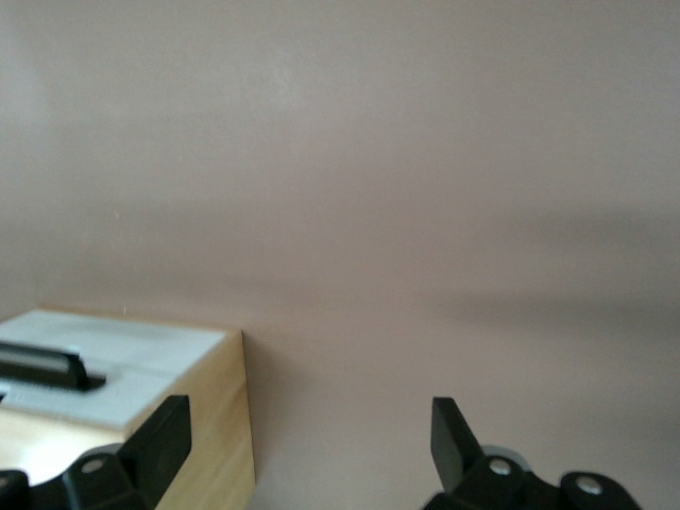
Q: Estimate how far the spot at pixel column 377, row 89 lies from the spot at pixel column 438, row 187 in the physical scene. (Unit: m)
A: 0.109 m
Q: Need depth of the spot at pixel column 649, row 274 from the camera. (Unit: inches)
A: 14.7 in
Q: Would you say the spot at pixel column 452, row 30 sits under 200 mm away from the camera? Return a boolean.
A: false
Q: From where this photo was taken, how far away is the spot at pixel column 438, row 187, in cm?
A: 39.7 cm
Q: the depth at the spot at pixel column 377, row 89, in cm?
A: 38.6 cm
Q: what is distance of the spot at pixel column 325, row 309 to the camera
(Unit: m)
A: 0.470 m
